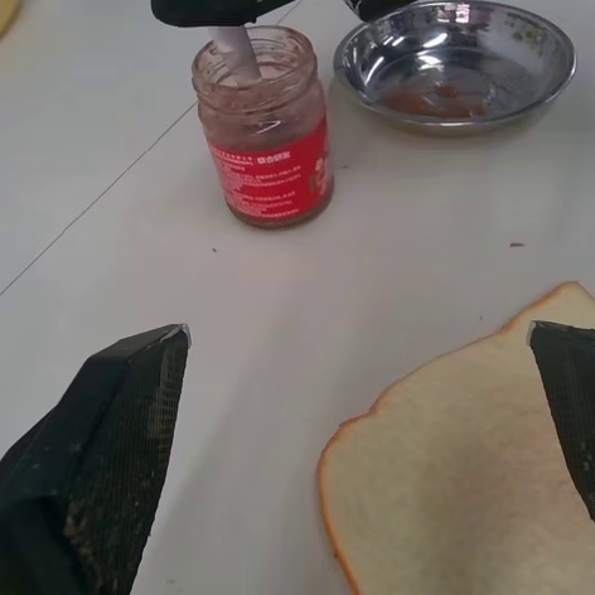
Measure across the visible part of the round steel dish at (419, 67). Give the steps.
Physical size: about 14.1 cm
Endpoints: (334, 67), (575, 67)
Apparent size = 575 - 334 = 241 px
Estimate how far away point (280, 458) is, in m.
0.19
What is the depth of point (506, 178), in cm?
26.9
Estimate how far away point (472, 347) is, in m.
0.20
